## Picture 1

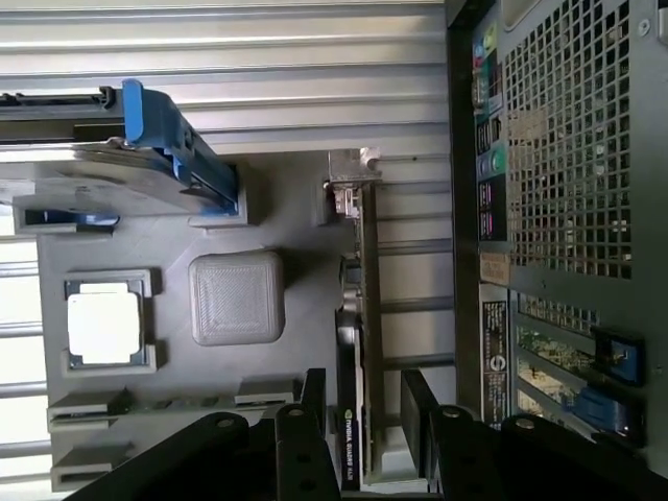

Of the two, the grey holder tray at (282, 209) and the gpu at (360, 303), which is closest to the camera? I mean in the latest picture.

the gpu

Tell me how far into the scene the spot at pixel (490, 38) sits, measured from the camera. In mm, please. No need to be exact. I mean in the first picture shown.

~232 mm

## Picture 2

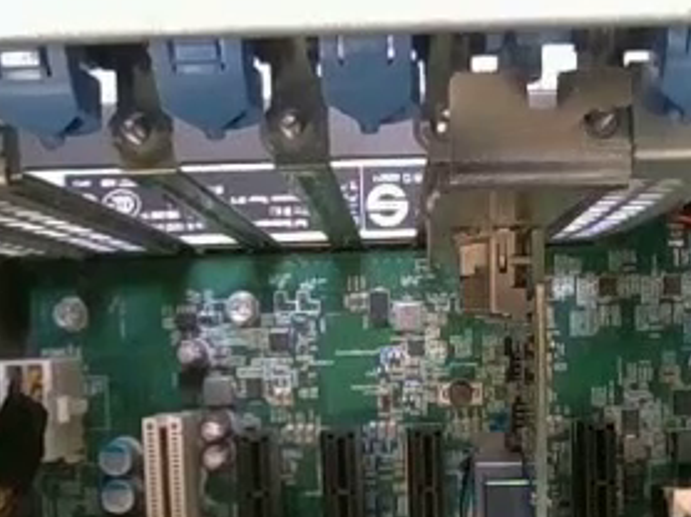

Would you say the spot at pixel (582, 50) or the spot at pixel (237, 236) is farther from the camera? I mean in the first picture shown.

the spot at pixel (237, 236)

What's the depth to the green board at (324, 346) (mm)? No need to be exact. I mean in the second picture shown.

~241 mm

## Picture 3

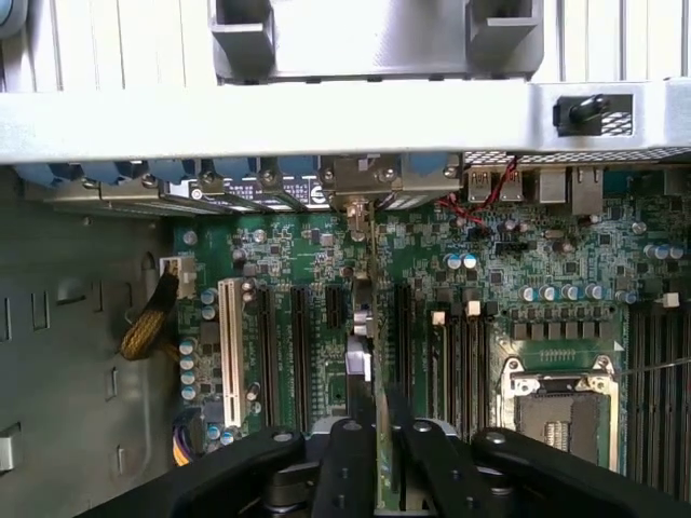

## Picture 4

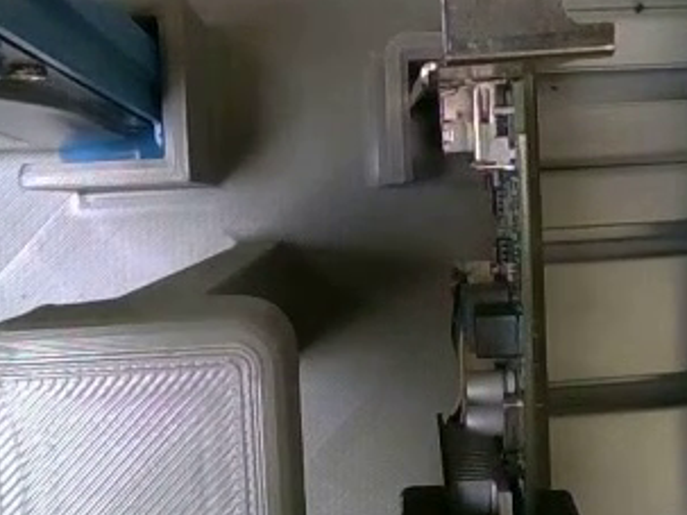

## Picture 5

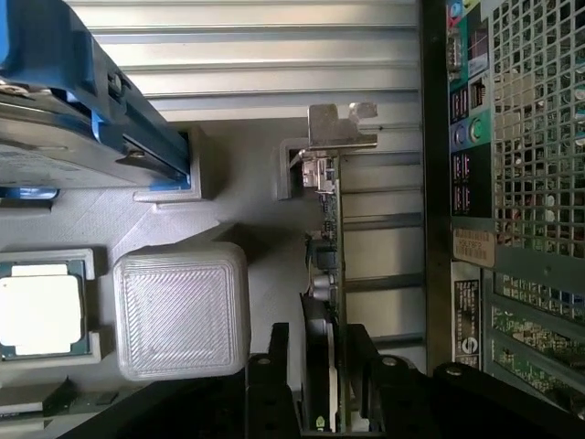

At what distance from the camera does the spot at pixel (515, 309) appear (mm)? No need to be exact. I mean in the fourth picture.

~148 mm

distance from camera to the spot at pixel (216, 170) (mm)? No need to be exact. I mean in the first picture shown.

~190 mm

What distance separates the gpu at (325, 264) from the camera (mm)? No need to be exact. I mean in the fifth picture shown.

~148 mm

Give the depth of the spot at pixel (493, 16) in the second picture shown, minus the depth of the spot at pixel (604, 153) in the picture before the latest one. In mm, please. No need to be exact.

-130 mm

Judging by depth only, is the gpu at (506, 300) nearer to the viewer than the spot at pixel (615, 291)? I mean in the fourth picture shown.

yes

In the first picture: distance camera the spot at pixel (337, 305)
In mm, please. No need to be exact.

~270 mm

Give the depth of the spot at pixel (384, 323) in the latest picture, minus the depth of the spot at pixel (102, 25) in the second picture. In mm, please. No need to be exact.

139 mm

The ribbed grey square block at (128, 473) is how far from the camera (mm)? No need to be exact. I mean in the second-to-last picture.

~78 mm

